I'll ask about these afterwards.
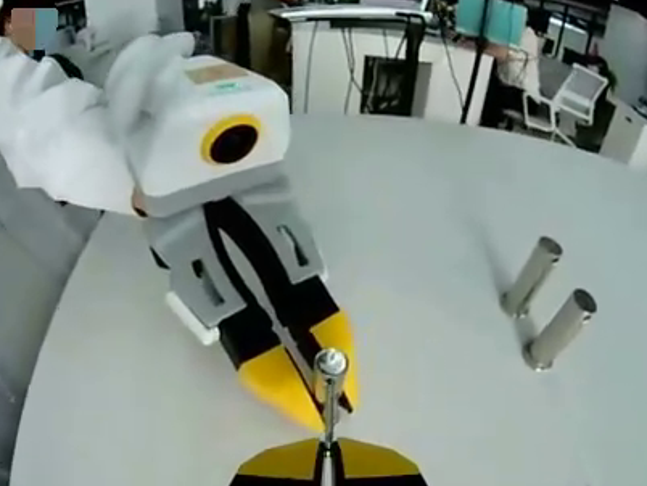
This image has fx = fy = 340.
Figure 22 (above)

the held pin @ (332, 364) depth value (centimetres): 12.4
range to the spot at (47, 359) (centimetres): 17.4
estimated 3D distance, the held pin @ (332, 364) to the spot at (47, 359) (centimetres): 21.0
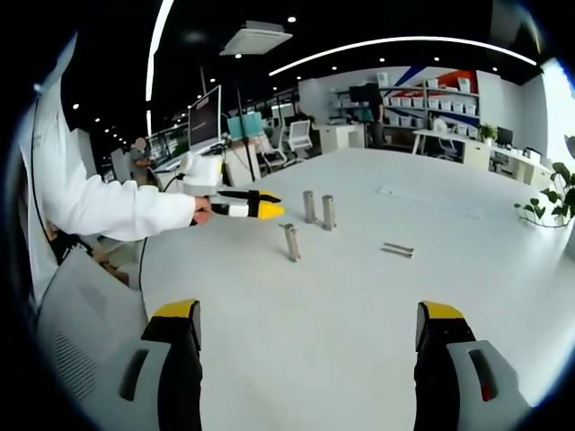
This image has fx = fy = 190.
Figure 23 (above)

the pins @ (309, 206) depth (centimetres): 36.9
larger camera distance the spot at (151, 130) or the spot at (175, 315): spot at (151, 130)
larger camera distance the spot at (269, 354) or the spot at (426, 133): spot at (426, 133)
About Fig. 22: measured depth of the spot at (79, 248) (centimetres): 26.4
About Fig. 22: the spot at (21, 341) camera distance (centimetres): 18.4
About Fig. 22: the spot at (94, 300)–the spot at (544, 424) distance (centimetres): 33.3
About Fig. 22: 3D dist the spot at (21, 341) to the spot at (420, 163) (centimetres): 44.8
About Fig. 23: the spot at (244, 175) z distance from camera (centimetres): 217.2
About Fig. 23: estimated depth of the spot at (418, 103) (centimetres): 368.4
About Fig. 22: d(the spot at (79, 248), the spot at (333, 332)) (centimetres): 26.2
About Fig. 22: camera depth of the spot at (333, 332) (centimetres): 15.7
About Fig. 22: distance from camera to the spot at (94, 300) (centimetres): 21.8
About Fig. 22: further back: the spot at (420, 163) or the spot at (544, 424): spot at (420, 163)
